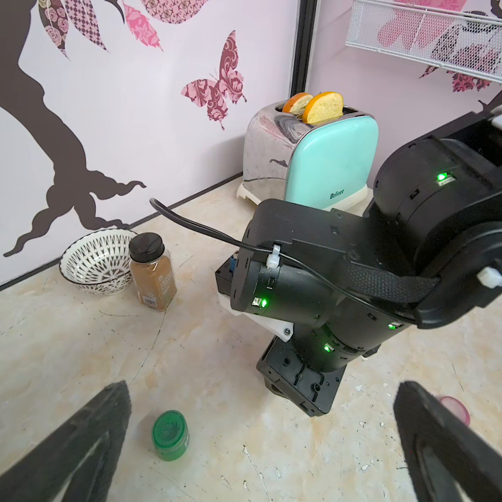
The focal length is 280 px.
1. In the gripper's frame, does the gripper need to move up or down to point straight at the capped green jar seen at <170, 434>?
Down
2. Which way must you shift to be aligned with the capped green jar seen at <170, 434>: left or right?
Left
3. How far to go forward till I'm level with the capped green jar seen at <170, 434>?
10.3 cm
